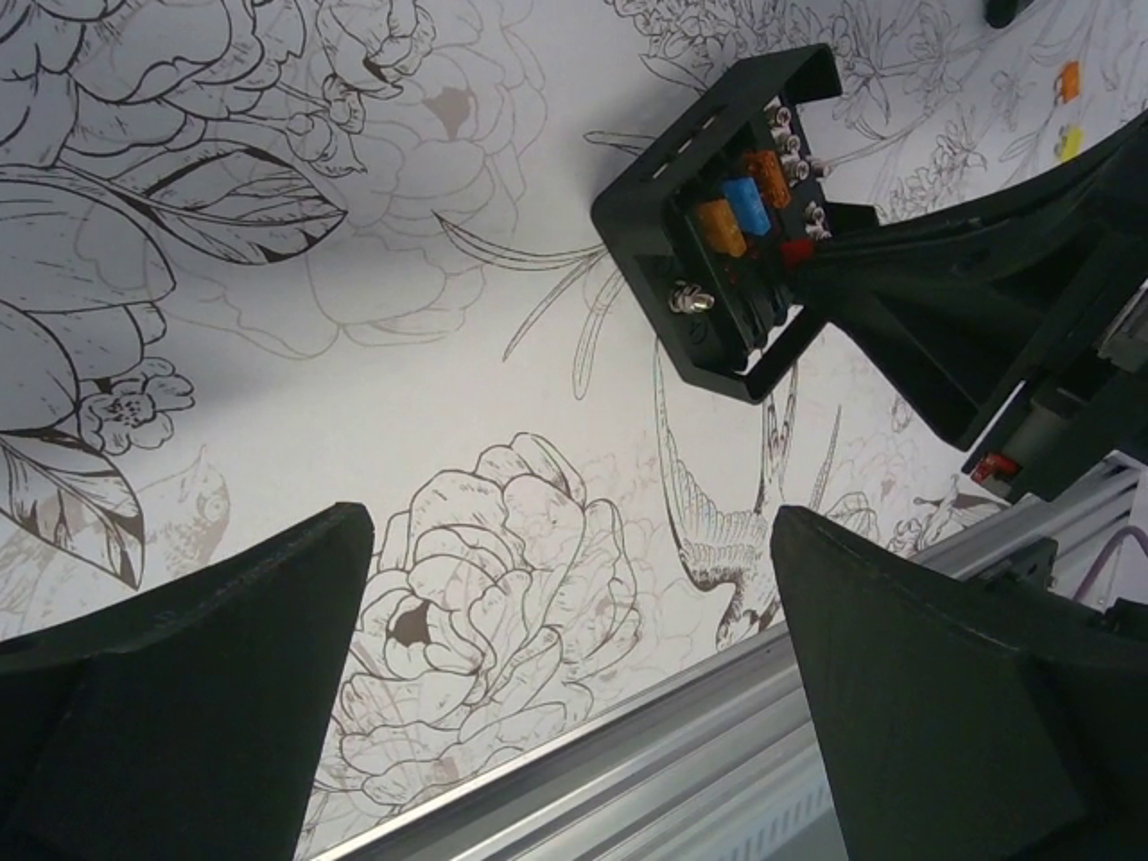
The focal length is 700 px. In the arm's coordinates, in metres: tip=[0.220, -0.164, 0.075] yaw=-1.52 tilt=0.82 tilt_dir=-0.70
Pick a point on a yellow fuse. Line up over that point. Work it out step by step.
Yellow fuse: pixel (714, 216)
Spot straight below the gripper: (407, 433)
Gap right in the image ≈ 0.091 m
Gap up in the image ≈ 0.059 m
Image right, in the arm's axes = (cos(yaw), sin(yaw)) = (cos(-1.52), sin(-1.52)) = (0.051, -0.999)
Image up, in the arm's axes = (-sin(yaw), cos(yaw)) = (0.999, 0.051)
Move = gap right · image right + gap up · image up = 0.091 · (0.051, -0.999) + 0.059 · (0.999, 0.051) = (0.064, -0.088) m
Goal = tip + move = (0.220, -0.164) + (0.064, -0.088) = (0.284, -0.252) m
Distance to move = √(0.064² + (-0.088)²) = 0.109 m
Lined up before moving (within 0.02 m)? 0.109 ≥ 0.02, so no
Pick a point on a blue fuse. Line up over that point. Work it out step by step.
Blue fuse: pixel (743, 196)
Spot straight below the gripper: (407, 433)
Gap right in the image ≈ 0.100 m
Gap up in the image ≈ 0.065 m
Image right, in the arm's axes = (cos(yaw), sin(yaw)) = (cos(-1.52), sin(-1.52)) = (0.051, -0.999)
Image up, in the arm's axes = (-sin(yaw), cos(yaw)) = (0.999, 0.051)
Move = gap right · image right + gap up · image up = 0.100 · (0.051, -0.999) + 0.065 · (0.999, 0.051) = (0.070, -0.097) m
Goal = tip + move = (0.220, -0.164) + (0.070, -0.097) = (0.290, -0.261) m
Distance to move = √(0.070² + (-0.097)²) = 0.120 m
Lined up before moving (within 0.02 m)? 0.120 ≥ 0.02, so no
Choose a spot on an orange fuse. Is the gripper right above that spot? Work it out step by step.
Orange fuse: pixel (763, 165)
Spot straight below the gripper: (407, 433)
Gap right in the image ≈ 0.113 m
Gap up in the image ≈ 0.074 m
Image right, in the arm's axes = (cos(yaw), sin(yaw)) = (cos(-1.52), sin(-1.52)) = (0.051, -0.999)
Image up, in the arm's axes = (-sin(yaw), cos(yaw)) = (0.999, 0.051)
Move = gap right · image right + gap up · image up = 0.113 · (0.051, -0.999) + 0.074 · (0.999, 0.051) = (0.080, -0.109) m
Goal = tip + move = (0.220, -0.164) + (0.080, -0.109) = (0.300, -0.273) m
Distance to move = √(0.080² + (-0.109)²) = 0.135 m
Lined up (within 0.02 m)? 0.135 ≥ 0.02, so no
